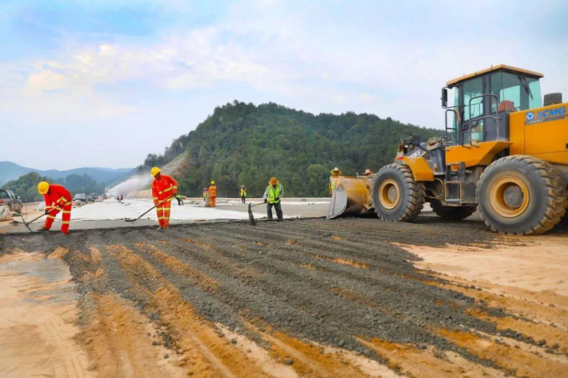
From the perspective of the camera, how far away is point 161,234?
8578 millimetres

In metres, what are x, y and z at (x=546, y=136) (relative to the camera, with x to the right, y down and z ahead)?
(4.75, -0.95, 6.91)

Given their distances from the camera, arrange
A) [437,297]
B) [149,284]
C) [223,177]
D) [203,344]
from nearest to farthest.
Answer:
[203,344] → [437,297] → [149,284] → [223,177]

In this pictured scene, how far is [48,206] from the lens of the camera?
32.7 feet

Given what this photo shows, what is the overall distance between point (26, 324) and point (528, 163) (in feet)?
24.1

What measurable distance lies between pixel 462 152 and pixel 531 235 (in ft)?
7.62

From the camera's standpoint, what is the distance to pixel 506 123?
750 cm

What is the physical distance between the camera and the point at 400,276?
4.22 m

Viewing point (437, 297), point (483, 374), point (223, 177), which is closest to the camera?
point (483, 374)

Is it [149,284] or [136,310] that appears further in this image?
[149,284]

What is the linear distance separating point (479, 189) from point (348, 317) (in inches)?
209

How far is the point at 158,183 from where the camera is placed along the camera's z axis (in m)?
10.6

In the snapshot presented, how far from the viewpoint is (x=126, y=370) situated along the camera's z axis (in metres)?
2.45

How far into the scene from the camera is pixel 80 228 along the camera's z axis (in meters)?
10.7

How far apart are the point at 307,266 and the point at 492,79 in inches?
236

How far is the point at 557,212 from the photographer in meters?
6.14

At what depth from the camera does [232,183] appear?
58344 millimetres

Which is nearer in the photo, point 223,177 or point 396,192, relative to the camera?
point 396,192

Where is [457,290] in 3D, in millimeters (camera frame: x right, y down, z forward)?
(1689, 990, 3721)

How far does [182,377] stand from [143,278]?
8.40ft

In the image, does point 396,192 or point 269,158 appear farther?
point 269,158

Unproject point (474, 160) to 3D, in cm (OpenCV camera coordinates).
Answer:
(390, -59, 783)

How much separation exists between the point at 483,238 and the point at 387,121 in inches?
2826
